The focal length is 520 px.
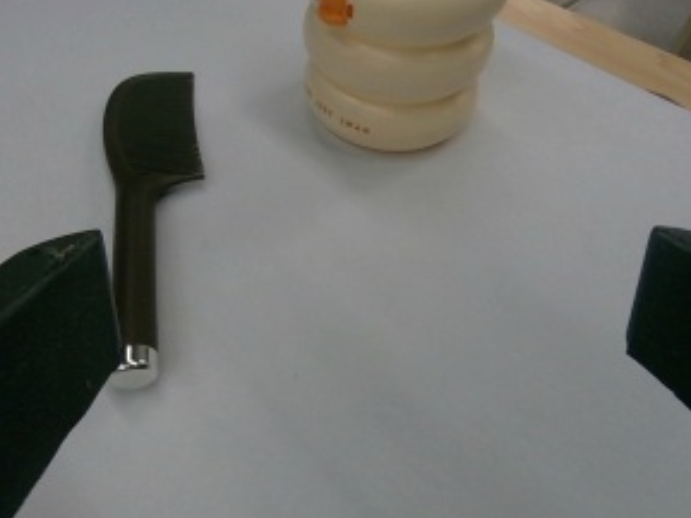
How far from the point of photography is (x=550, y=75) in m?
0.36

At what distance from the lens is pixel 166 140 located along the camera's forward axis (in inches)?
11.31

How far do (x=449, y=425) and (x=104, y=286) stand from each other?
15.8 cm

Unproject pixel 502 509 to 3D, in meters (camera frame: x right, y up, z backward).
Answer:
(0.056, -0.090, -0.188)

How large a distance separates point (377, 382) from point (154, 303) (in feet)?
0.33

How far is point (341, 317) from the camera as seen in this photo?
0.767 feet

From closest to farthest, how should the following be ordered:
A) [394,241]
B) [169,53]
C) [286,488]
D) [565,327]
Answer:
1. [286,488]
2. [565,327]
3. [394,241]
4. [169,53]

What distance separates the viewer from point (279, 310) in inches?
9.23

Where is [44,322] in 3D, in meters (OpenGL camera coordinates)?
(-0.040, -0.009, -0.069)

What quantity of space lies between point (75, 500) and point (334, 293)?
12.9 centimetres

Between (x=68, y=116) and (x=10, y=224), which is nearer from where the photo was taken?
(x=10, y=224)

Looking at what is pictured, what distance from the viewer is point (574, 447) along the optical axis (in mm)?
203

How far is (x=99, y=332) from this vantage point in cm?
8.2

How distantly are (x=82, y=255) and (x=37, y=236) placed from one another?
0.675ft

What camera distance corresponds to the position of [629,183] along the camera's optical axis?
0.30 metres

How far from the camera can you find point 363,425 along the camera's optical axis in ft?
0.67

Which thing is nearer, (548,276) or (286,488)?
(286,488)

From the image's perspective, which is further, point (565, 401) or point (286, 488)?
point (565, 401)

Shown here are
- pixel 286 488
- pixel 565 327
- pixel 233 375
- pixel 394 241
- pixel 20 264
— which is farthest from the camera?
pixel 394 241

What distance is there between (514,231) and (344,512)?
0.526ft

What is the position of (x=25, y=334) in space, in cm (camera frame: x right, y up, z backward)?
(-4.1, -1.0, -6.5)

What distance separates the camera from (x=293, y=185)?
28.2 centimetres

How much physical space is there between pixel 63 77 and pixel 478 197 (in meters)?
0.27
